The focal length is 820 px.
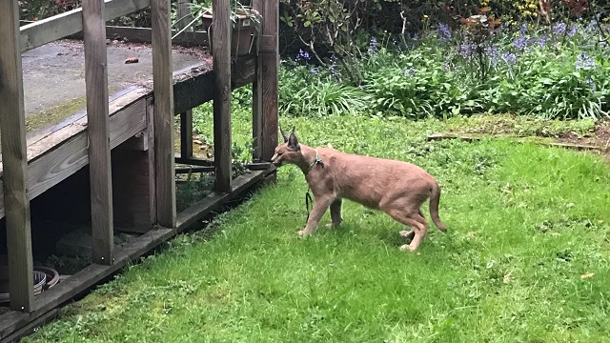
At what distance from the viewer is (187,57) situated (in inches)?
293

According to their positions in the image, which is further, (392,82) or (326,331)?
(392,82)

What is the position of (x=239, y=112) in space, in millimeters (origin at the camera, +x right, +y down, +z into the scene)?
(-900, -808, 11320)

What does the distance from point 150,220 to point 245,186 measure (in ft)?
4.77

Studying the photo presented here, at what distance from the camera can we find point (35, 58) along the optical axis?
763 cm

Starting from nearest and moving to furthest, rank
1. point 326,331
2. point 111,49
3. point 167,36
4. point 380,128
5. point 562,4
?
point 326,331 → point 167,36 → point 111,49 → point 380,128 → point 562,4

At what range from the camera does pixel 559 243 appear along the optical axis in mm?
6078

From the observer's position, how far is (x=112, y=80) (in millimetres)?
6438

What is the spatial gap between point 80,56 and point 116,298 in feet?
10.8

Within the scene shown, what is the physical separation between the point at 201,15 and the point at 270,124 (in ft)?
4.19

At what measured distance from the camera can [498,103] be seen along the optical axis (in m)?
10.9

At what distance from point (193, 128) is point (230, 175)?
331cm

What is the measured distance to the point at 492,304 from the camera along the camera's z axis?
5.06 meters

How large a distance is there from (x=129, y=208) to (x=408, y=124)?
5.23 meters

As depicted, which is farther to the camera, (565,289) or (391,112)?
(391,112)

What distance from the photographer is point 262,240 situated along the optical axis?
6.29 meters

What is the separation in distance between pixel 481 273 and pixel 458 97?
5876 mm

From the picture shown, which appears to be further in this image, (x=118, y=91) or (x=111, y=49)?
(x=111, y=49)

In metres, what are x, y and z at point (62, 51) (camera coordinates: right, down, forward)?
(-2.34, -1.16, 7.94)

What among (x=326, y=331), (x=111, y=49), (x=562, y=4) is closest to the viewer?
(x=326, y=331)

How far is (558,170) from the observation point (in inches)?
316

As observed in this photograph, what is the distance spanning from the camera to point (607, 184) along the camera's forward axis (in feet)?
25.0

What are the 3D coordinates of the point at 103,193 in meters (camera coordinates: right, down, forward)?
(-1.31, 0.15, 5.32)
